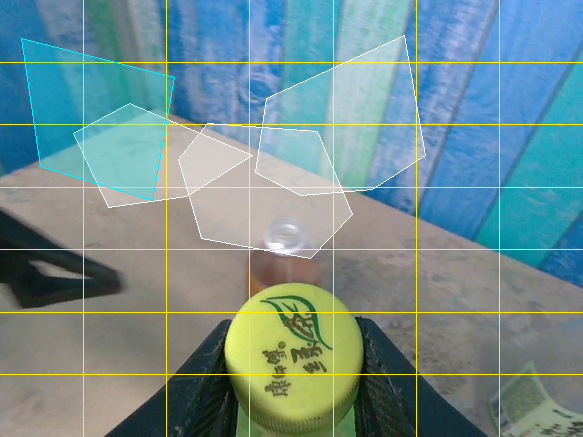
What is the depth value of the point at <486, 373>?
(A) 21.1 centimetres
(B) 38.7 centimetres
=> (B)
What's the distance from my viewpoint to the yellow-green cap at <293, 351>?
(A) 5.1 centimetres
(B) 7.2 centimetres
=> (B)
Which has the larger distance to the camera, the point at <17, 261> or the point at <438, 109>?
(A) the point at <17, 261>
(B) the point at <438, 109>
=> (B)
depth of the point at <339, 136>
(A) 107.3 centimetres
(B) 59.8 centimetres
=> (B)
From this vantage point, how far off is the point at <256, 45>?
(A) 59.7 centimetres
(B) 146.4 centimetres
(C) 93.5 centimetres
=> (A)
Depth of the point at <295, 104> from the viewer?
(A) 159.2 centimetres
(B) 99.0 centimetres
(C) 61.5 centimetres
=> (C)
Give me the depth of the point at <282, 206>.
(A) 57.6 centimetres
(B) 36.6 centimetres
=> (A)
